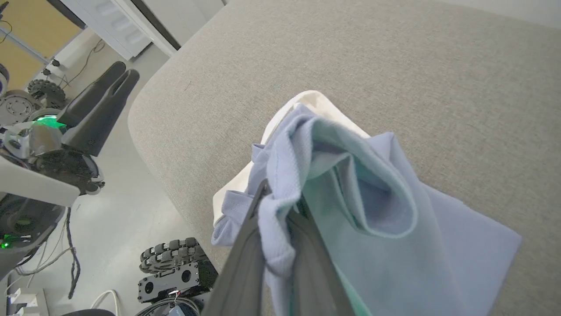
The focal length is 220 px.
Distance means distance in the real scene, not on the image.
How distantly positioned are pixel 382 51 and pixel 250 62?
0.200m

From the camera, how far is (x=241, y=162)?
280 mm

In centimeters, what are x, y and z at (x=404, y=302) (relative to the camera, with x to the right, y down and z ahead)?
(9.3, 9.6, 16.0)

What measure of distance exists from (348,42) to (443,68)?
12.5 centimetres

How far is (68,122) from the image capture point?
0.672ft

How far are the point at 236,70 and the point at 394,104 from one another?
0.261 metres

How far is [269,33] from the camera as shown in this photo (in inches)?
14.82

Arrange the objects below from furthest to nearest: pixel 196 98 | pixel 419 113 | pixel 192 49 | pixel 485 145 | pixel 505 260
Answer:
pixel 192 49, pixel 196 98, pixel 419 113, pixel 485 145, pixel 505 260

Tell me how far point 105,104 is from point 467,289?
32.3 centimetres

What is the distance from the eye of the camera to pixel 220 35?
0.457 m

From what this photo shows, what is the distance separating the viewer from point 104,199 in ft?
3.730

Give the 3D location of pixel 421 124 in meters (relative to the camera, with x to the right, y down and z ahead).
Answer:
(0.132, -0.047, 0.201)

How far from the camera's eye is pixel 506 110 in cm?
17.8

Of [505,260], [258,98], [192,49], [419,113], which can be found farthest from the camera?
[192,49]

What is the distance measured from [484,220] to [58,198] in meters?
0.328

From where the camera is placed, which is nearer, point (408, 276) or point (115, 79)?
point (408, 276)

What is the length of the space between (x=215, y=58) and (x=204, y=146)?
0.203m

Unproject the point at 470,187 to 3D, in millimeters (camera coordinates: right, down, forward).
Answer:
(150, 10, 167)

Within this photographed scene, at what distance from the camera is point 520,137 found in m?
0.166

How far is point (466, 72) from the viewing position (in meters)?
0.208

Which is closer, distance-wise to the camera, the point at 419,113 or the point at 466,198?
the point at 466,198

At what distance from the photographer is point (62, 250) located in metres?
1.108
